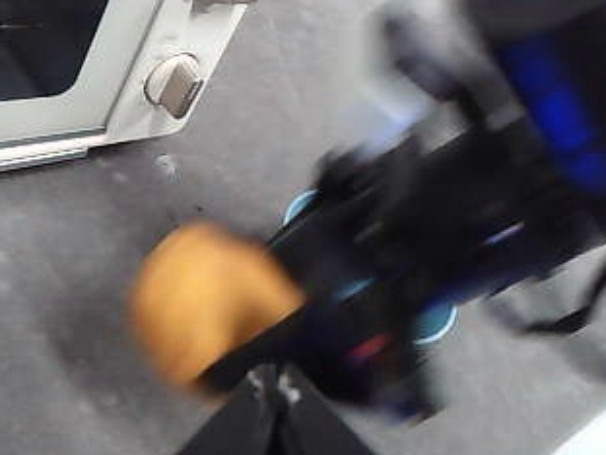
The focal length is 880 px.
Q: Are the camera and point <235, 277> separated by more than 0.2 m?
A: Yes
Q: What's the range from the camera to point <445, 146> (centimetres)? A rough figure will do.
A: About 36 cm
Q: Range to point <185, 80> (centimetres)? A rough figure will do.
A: About 50 cm
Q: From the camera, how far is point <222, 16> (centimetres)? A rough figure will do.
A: About 50 cm
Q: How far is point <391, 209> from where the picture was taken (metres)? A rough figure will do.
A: About 0.35 m
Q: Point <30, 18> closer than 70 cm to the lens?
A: Yes
